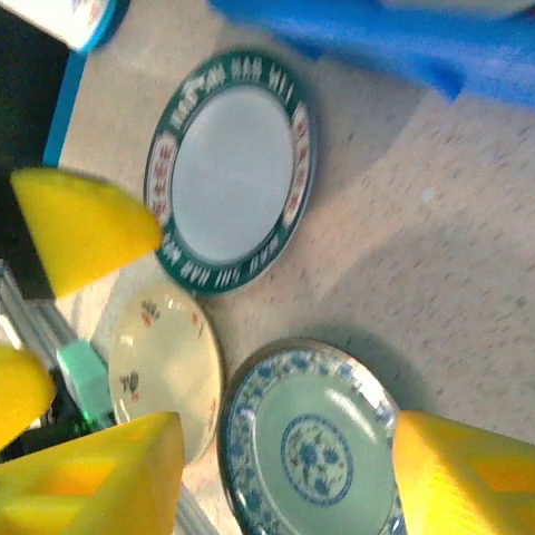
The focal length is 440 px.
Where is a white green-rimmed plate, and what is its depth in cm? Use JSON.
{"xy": [233, 145], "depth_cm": 32.8}
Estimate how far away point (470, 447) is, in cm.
7.2
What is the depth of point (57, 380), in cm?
47.4
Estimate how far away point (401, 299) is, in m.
0.242
